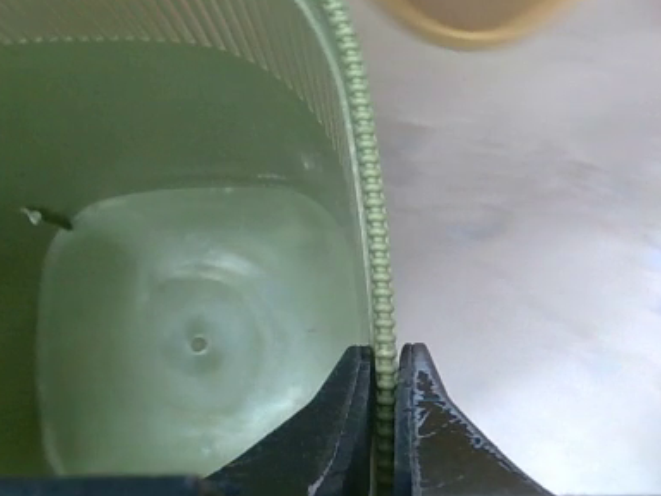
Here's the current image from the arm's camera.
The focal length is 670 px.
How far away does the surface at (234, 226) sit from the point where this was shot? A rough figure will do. 0.34 m
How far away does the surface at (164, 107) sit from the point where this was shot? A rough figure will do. 0.28 m
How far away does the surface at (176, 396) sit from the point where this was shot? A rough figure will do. 0.34 m
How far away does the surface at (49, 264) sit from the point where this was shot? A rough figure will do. 0.33 m
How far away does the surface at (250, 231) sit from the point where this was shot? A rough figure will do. 0.34 m
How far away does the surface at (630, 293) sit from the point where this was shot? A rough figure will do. 0.47 m
